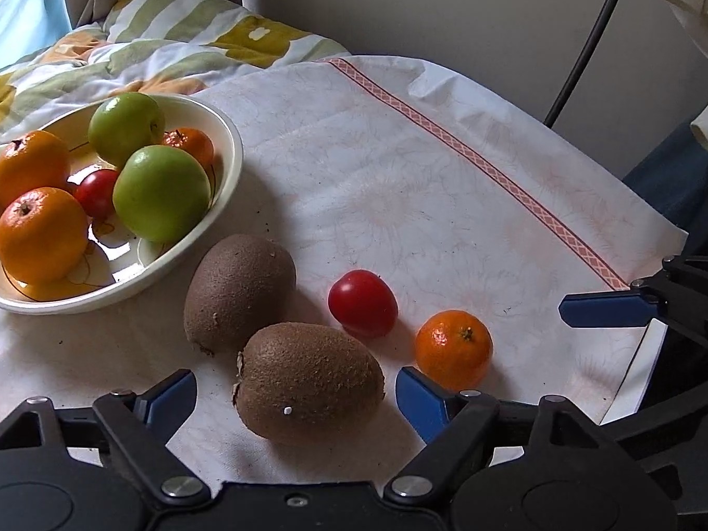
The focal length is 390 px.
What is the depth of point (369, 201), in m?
0.252
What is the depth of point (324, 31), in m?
0.971
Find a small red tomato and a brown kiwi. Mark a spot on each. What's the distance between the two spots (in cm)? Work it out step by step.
Small red tomato: at (362, 302), depth ≈ 18.3 cm
Brown kiwi: at (310, 382), depth ≈ 14.3 cm
Gap across the image ≈ 3.8 cm
Depth gap = 18.3 - 14.3 = 4.0 cm
Distance = √(gap across the image² + depth gap²) = √(3.8² + 4.0²) = 5.5 cm
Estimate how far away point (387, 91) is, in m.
0.337
